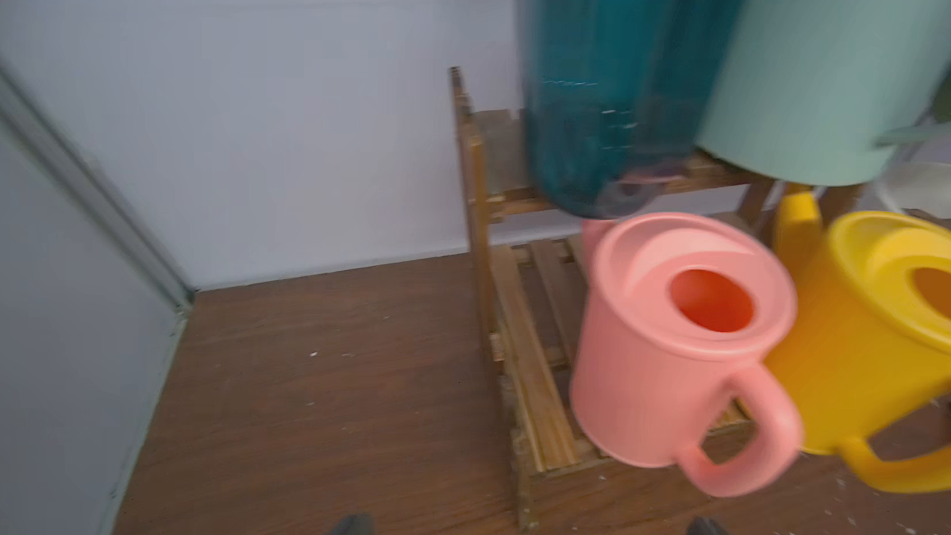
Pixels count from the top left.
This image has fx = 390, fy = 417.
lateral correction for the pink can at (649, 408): right
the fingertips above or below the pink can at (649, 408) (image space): below
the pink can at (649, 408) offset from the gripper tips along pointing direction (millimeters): 92
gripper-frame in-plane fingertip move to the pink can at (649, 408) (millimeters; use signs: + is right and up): [65, -55]
